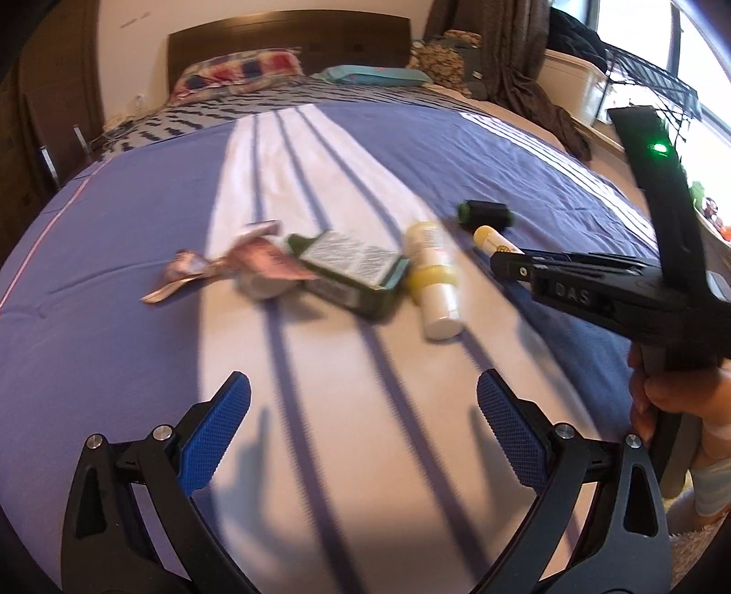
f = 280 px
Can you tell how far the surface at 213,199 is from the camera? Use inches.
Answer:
10.3 in
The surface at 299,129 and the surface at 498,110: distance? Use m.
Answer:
1.030 m
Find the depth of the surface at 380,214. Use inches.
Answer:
9.6 in
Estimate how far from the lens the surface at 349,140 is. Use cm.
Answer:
38.8 cm
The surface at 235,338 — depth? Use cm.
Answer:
15.1 cm
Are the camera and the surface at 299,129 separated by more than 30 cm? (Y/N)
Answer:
Y
